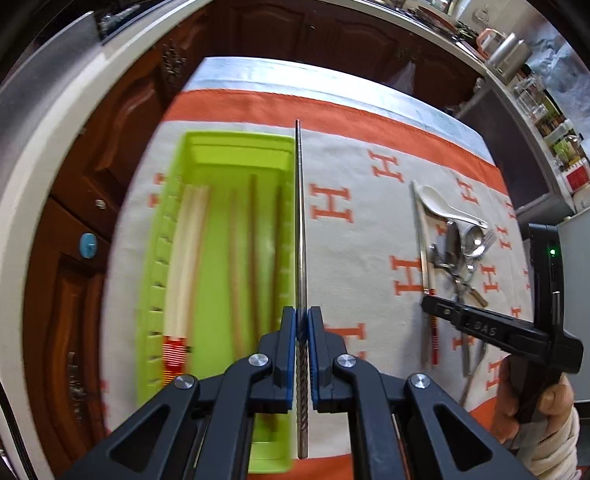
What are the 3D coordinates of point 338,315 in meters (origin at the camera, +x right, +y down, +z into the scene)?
(0.042, 0.071, 0.215)

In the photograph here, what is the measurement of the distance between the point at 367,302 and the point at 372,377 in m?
0.165

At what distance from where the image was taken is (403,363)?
20.7cm

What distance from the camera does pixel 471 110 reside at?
0.722m

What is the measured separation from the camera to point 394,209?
27.1 centimetres

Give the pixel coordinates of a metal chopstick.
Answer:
(300, 224)

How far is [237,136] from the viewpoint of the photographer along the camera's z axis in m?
0.216

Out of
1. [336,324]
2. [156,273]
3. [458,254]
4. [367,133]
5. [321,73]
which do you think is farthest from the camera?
[321,73]

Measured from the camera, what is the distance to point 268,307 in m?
0.204

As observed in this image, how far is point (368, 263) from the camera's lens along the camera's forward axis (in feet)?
0.784

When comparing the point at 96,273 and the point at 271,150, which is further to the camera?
the point at 96,273

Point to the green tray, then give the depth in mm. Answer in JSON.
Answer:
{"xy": [236, 151], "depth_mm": 231}

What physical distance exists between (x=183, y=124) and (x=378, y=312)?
322mm

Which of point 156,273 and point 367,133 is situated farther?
point 367,133

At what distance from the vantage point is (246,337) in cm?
19.2

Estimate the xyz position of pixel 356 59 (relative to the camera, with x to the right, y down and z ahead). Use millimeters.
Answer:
(235, -709, 712)

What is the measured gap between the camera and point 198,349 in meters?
0.179

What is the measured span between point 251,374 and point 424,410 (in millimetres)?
57

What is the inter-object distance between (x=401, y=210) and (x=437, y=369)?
0.199 meters
